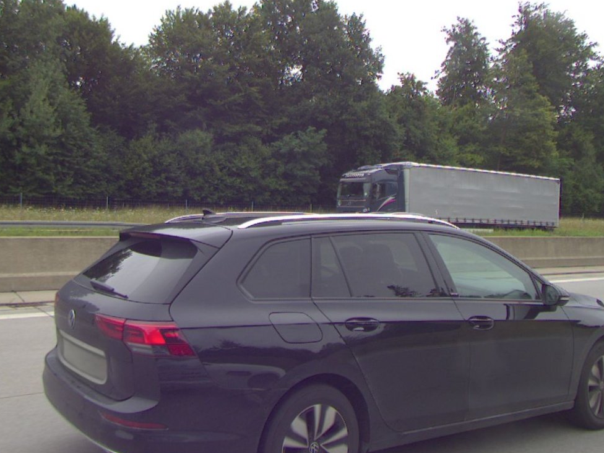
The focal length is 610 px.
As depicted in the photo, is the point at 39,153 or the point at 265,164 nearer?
the point at 39,153

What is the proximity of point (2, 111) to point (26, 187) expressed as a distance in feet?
18.6

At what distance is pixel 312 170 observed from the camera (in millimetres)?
57555

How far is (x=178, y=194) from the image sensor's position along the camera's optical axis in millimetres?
52798

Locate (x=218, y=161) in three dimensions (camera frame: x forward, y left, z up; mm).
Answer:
(53183, 7387, 5493)

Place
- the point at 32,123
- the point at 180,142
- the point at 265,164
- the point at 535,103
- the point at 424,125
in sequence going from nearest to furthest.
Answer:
1. the point at 32,123
2. the point at 180,142
3. the point at 265,164
4. the point at 424,125
5. the point at 535,103

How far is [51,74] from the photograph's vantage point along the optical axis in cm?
4251

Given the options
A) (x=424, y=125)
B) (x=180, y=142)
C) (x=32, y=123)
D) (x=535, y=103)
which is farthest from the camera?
(x=535, y=103)

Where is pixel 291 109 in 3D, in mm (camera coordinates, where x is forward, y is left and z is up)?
(58579, 1156, 10717)

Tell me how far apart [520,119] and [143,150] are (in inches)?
2146

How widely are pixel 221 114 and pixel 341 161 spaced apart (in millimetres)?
13226

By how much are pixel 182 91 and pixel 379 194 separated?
102ft

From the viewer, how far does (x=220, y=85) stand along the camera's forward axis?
181 feet

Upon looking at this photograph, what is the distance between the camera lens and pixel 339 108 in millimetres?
58716

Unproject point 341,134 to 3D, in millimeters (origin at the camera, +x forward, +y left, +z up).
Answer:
(58904, -3629, 8400)

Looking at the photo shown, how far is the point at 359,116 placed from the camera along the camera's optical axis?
5812 cm

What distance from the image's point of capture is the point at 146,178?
48.7 meters

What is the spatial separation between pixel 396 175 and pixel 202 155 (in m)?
24.3

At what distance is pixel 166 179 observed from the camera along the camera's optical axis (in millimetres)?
49636

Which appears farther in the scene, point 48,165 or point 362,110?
point 362,110

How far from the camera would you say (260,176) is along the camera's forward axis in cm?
5539

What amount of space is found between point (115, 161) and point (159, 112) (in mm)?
10115

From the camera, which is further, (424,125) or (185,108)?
(424,125)
